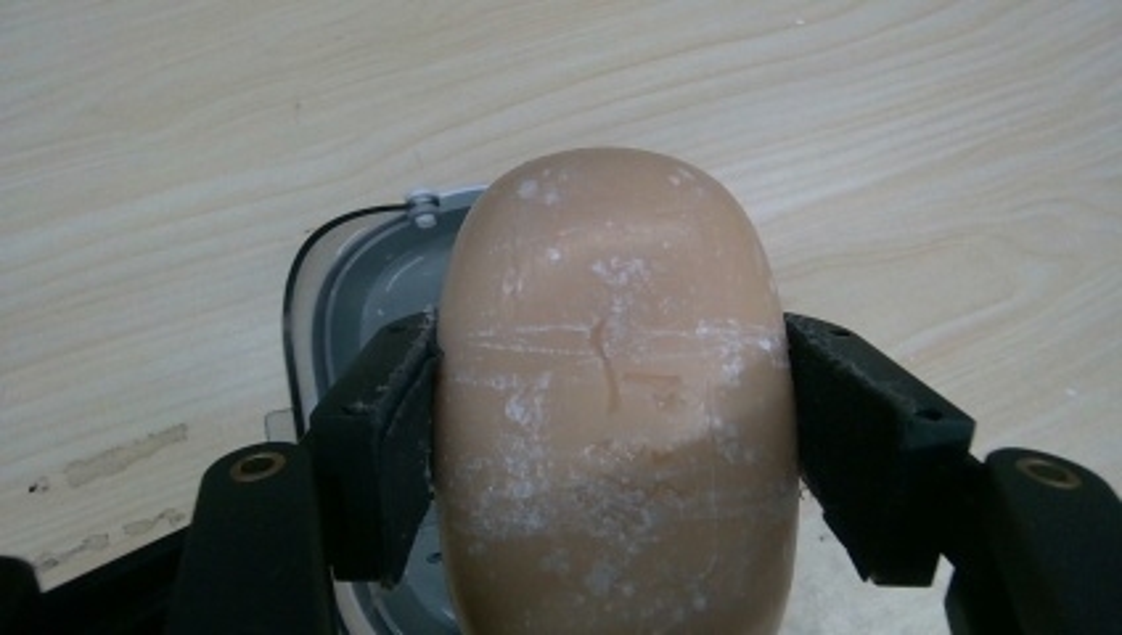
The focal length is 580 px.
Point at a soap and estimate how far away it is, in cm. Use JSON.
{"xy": [617, 474], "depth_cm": 7.4}
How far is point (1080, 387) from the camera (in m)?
0.207
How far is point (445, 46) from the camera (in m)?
0.230
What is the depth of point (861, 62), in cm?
23.8
